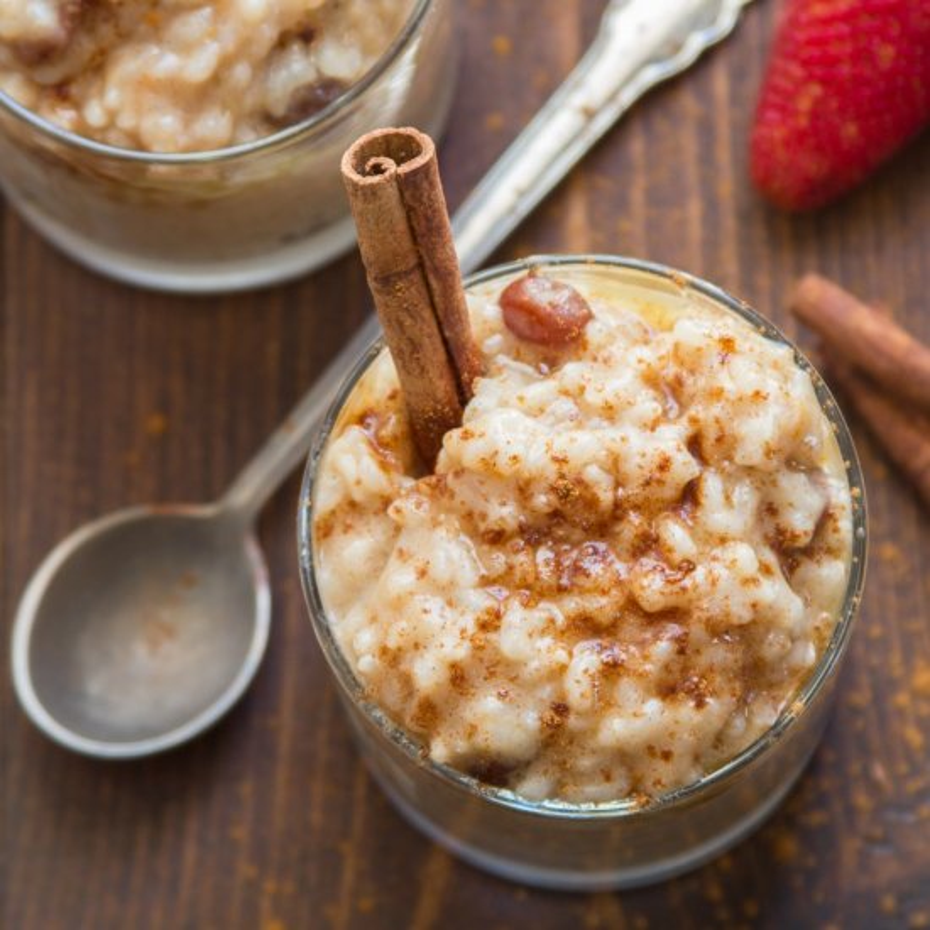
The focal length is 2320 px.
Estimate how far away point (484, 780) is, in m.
0.321
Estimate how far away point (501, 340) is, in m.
0.336
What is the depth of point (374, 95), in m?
0.361
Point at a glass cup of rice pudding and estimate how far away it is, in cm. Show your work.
Position in the image: (589, 582)
Opposite edges: (508, 876), (675, 273)
Apparent span = sqrt((675 - 508)**2 + (876 - 273)**2) = 626 px
Real span ~ 8.6 cm
Distance = focal length * real span / apparent span = 2320 * 8.6 / 626 = 31.9 cm
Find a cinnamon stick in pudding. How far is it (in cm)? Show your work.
Position in the image: (413, 278)
Opposite edges: (382, 129), (433, 460)
Apparent span = sqrt((433 - 382)**2 + (460 - 129)**2) = 335 px
Real span ~ 4.6 cm
Distance = focal length * real span / apparent span = 2320 * 4.6 / 335 = 31.9 cm
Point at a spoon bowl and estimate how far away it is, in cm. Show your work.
Position in the image: (141, 628)
Opposite edges: (36, 722), (249, 533)
Apparent span = sqrt((249 - 36)**2 + (722 - 533)**2) = 285 px
Real span ~ 4.9 cm
Distance = focal length * real span / apparent span = 2320 * 4.9 / 285 = 39.9 cm
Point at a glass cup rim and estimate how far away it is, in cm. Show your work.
Position in the image: (734, 761)
Opposite edges: (359, 705), (851, 437)
Apparent span = sqrt((851 - 359)**2 + (705 - 437)**2) = 560 px
Real span ~ 7.8 cm
Distance = focal length * real span / apparent span = 2320 * 7.8 / 560 = 32.3 cm
